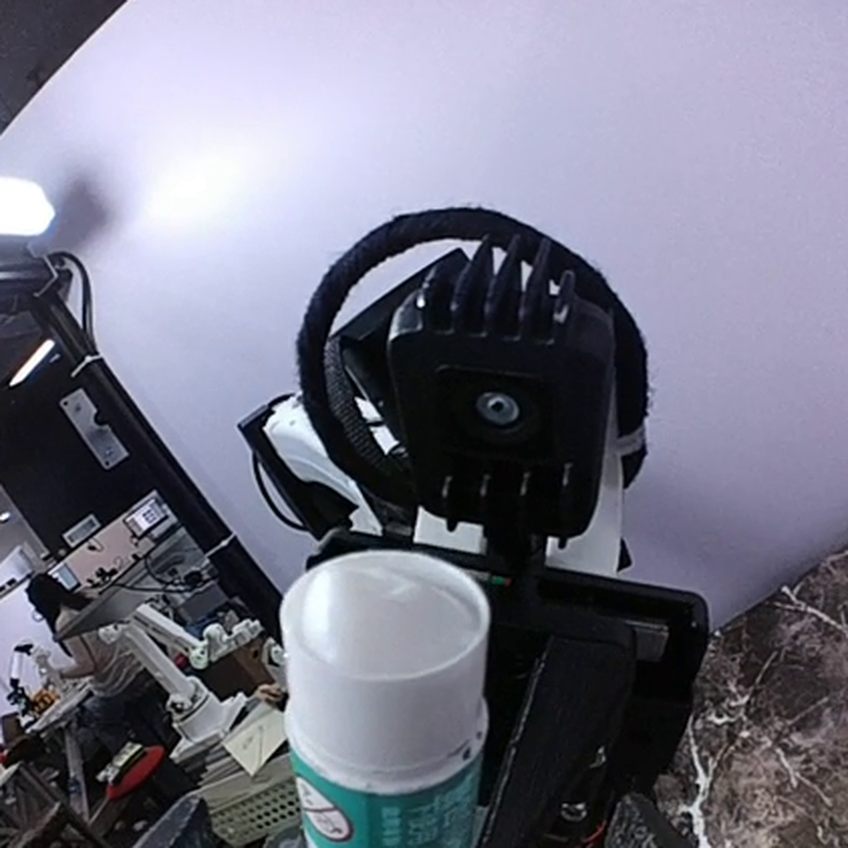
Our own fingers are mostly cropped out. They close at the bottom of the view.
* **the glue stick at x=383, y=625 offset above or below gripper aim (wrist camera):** 4.7 cm up
